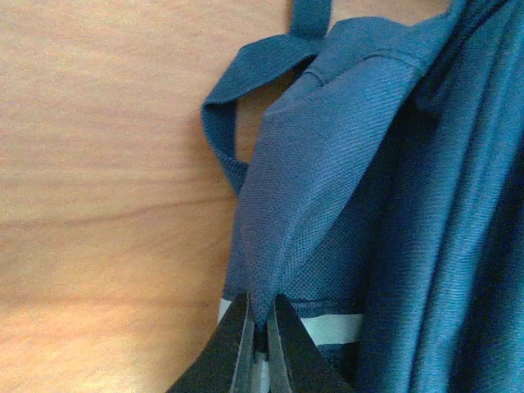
### From the camera's perspective on the wrist, up or down to point at the strap located at (263, 60)?
up

### If the end effector travels 19 cm straight along where it's pointed, does it stop short of the strap located at (263, 60)? Return a boolean.
false

